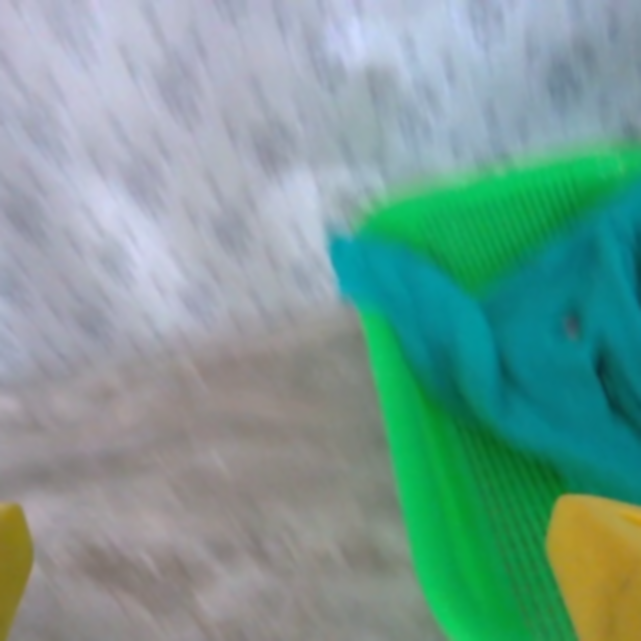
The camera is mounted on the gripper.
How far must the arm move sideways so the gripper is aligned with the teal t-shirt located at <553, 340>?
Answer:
Right: 0.181 metres
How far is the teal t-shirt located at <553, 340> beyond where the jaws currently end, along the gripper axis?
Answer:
0.246 metres
